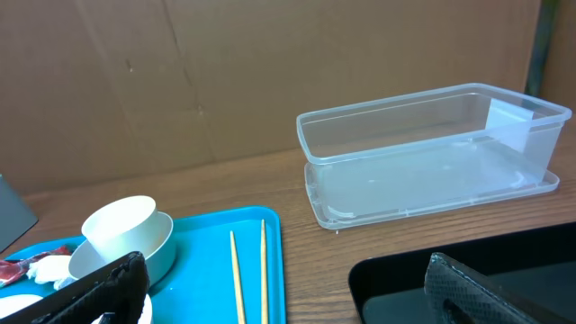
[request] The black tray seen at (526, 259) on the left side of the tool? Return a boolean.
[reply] false
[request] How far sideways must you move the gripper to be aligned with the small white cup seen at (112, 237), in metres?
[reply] Close to 0.180 metres to the left.
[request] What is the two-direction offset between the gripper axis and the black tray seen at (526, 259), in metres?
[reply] Move 0.229 metres to the right and 0.128 metres down.
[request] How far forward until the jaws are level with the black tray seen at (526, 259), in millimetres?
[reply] 141 millimetres in the pointing direction.
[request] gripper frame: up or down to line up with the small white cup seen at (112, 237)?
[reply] Shift down.
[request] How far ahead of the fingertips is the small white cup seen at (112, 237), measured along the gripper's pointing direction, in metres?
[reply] That'd be 0.168 metres.
